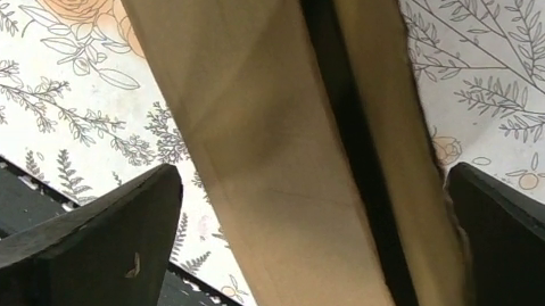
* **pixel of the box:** (238, 84)
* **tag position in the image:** Can't see any tag
